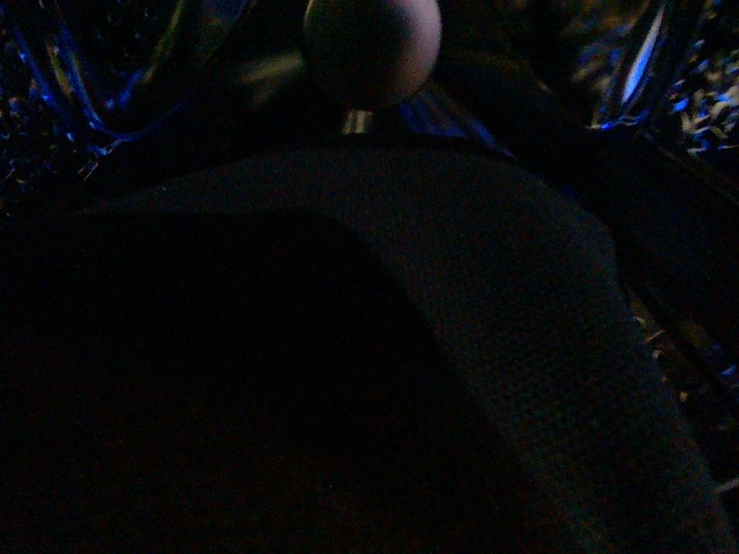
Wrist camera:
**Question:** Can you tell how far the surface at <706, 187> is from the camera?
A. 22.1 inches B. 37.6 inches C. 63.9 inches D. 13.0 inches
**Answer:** D. 13.0 inches

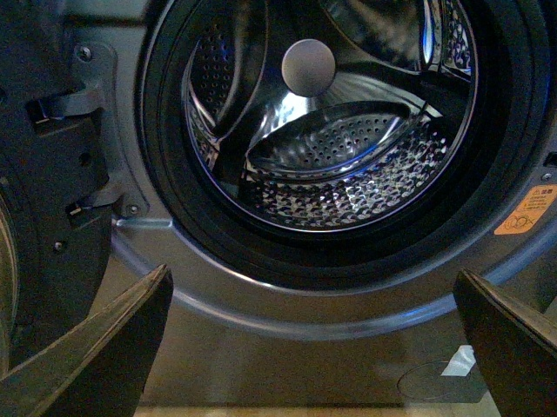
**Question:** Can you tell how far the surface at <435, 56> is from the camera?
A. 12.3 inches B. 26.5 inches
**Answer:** B. 26.5 inches

